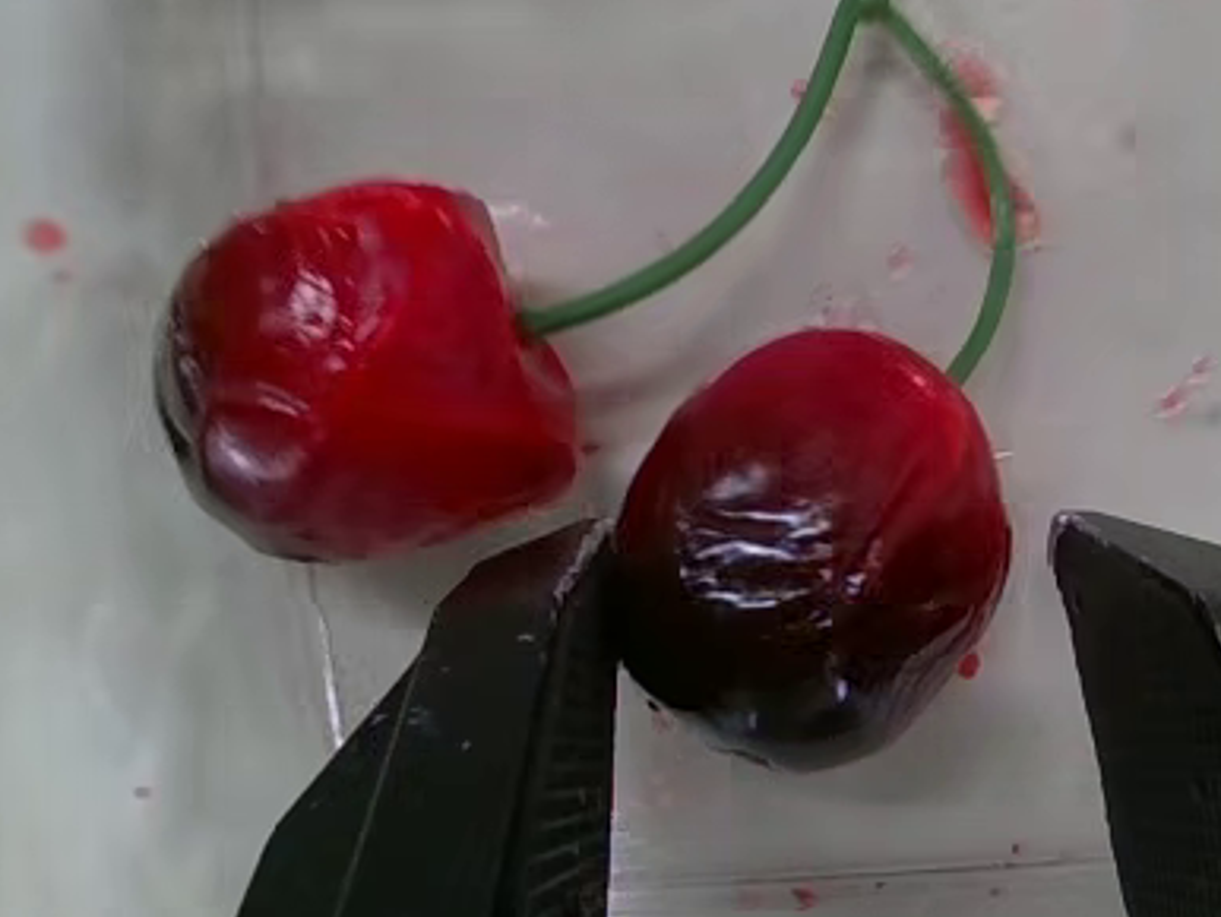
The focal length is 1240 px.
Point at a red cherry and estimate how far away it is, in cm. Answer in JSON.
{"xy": [362, 406], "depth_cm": 9.1}
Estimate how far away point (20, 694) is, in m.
0.113
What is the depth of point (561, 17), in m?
0.106
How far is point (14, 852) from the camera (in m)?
0.115
